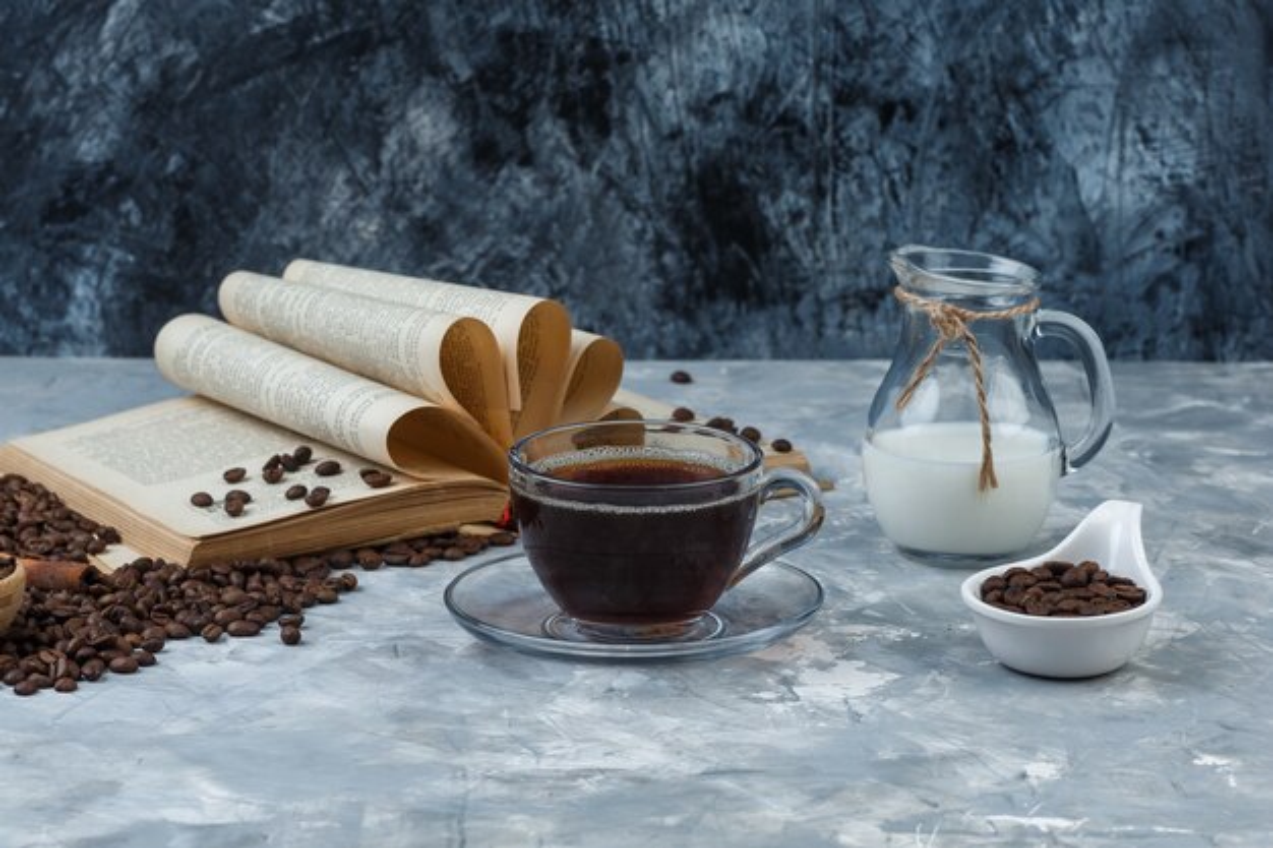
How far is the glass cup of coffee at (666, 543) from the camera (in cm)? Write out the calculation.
Edges: (513, 516), (825, 516)
Physical span ≈ 11.5 cm
Span in pixels = 825 - 513 = 312 px
Focal length ≈ 3410 px
Depth = focal length · physical span / span in pixels = 3410 · 11.5 / 312 = 125.7 cm
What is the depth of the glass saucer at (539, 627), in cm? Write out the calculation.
Edges: (442, 594), (823, 606)
Physical span ≈ 14.4 cm
Span in pixels = √((823 - 442)² + (606 - 594)²) = 381 px
Depth = focal length · physical span / span in pixels = 3410 · 14.4 / 381 = 128.9 cm
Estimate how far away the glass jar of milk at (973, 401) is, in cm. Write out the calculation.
Edges: (987, 253), (987, 559)
Physical span ≈ 12.3 cm
Span in pixels = 559 - 253 = 306 px
Depth = focal length · physical span / span in pixels = 3410 · 12.3 / 306 = 137.1 cm
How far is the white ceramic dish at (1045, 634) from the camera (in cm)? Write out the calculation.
Edges: (964, 604), (1141, 505)
Physical span ≈ 7.3 cm
Span in pixels = √((1141 - 964)² + (604 - 505)²) = 203 px
Depth = focal length · physical span / span in pixels = 3410 · 7.3 / 203 = 122.6 cm
